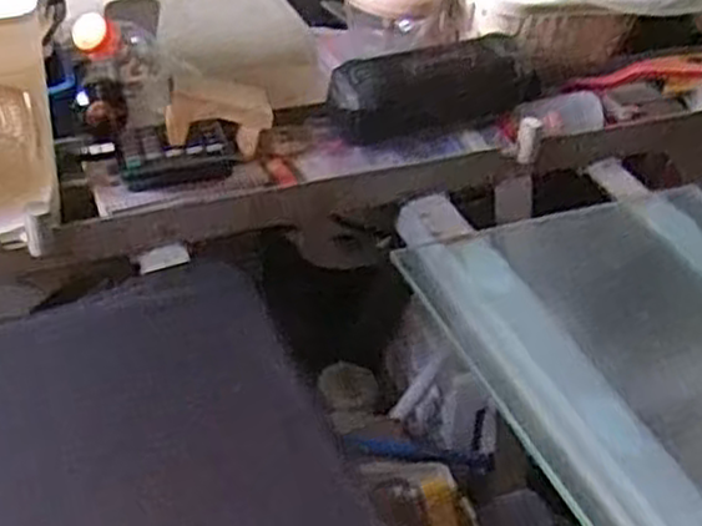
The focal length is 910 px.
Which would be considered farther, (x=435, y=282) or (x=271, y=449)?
(x=435, y=282)

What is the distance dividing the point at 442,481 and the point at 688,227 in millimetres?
448

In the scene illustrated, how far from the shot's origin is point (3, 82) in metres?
0.815

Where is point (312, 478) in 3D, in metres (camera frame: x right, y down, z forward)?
(-0.030, 0.166, 0.704)

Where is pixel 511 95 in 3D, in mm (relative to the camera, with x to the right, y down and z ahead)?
(181, -188, 1027)

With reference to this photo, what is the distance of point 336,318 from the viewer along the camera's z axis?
5.568ft

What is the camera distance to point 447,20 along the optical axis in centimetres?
114.8

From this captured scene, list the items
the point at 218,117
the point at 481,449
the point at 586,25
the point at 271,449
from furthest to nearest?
the point at 481,449 → the point at 586,25 → the point at 218,117 → the point at 271,449

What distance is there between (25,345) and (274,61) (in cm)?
56.7

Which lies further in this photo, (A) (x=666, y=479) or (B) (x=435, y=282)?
(B) (x=435, y=282)

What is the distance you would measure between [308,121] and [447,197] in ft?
0.587

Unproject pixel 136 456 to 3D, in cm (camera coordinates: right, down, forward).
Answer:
(-17.1, 15.4, 72.1)

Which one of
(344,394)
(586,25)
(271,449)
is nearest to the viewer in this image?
(271,449)

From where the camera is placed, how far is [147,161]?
3.027 feet

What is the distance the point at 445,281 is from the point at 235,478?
1.117 feet

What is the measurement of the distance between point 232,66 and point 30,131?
0.411m

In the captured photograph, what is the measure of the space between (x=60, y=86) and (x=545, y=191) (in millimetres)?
563

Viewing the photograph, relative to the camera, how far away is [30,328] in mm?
811

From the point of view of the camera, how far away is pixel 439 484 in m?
1.190

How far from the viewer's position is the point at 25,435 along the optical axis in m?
0.721

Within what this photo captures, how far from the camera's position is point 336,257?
1.659 meters

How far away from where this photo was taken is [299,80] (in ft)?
3.819

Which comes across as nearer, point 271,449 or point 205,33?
point 271,449
